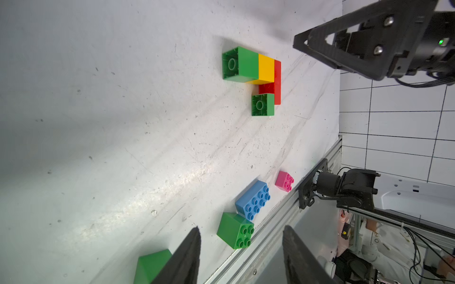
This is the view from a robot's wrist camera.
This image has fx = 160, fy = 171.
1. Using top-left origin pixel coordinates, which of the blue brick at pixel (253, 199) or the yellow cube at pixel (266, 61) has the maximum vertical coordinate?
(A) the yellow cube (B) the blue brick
B
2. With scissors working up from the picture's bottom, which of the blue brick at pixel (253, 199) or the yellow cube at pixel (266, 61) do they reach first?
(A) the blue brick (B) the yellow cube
A
